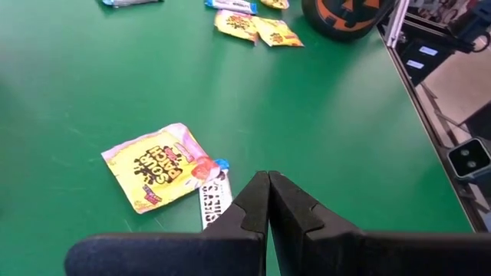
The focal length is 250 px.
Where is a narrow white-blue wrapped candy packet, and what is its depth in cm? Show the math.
Location: (213, 201)
Endpoints: (198, 195), (230, 191)
Apparent span = sqrt((230 - 198)^2 + (195 - 191)^2) = 32 px
Actual span: about 2.8 cm
Distance = focal length * actual span / apparent span = 250 * 2.8 / 32 = 21.9 cm
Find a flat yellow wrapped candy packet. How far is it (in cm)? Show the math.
Location: (157, 166)
Endpoints: (120, 185), (199, 145)
Apparent span = sqrt((199 - 120)^2 + (185 - 145)^2) = 89 px
Actual span: about 7.7 cm
Distance = focal length * actual span / apparent span = 250 * 7.7 / 89 = 21.6 cm
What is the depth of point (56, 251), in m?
0.172
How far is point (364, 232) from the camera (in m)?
0.036
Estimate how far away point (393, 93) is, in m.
0.419
